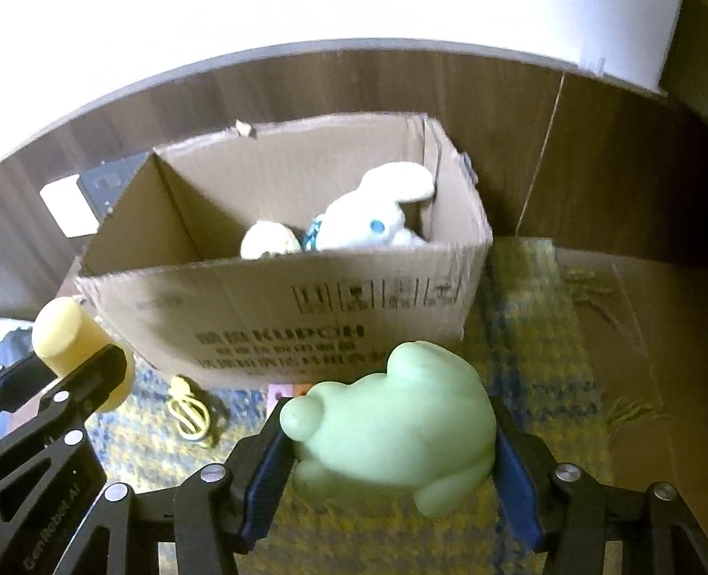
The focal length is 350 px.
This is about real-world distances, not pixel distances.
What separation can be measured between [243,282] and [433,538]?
211 millimetres

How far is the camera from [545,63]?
0.710 feet

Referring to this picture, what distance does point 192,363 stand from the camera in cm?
23.0

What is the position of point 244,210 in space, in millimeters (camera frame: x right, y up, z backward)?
(-101, 72, -310)

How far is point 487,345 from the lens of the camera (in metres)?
0.29

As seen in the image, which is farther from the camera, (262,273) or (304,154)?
(304,154)

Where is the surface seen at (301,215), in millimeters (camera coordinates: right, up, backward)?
(-48, 65, -316)

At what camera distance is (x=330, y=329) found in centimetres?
20.0

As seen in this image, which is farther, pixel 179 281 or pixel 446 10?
pixel 446 10

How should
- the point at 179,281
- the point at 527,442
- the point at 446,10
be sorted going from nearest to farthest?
1. the point at 527,442
2. the point at 179,281
3. the point at 446,10

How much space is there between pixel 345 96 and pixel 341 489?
272 millimetres

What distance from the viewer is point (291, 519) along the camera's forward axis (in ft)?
0.70

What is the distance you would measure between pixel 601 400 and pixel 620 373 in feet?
0.14

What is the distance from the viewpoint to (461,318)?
0.20 m

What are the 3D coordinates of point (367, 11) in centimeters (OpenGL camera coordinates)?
(0.5, 24.1, -23.7)

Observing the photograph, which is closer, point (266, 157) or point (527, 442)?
point (527, 442)

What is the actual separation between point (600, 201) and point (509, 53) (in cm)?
18.5

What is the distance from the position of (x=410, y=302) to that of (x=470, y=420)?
0.322ft

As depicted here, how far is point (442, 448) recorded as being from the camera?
84mm

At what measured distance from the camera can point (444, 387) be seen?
0.09m

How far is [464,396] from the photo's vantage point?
9.0cm

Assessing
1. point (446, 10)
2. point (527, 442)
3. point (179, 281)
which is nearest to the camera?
point (527, 442)

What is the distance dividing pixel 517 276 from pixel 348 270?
0.784ft
